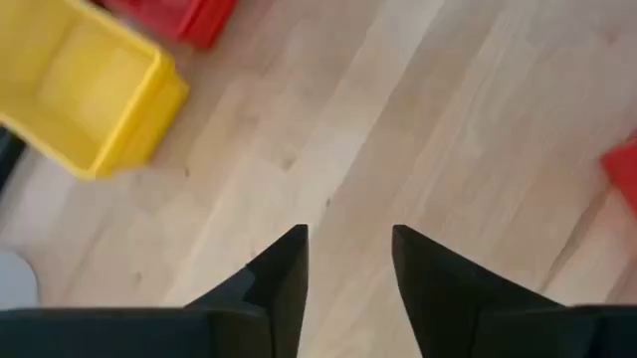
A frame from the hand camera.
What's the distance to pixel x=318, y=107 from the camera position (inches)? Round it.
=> 11 inches.
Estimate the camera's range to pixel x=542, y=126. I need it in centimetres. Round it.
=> 27 centimetres.
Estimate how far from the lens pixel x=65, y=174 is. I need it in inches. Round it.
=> 13 inches.
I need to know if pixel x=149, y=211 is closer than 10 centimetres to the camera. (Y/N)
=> N.
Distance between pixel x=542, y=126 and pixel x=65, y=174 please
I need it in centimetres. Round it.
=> 45 centimetres.
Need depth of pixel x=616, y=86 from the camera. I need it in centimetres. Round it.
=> 26 centimetres.
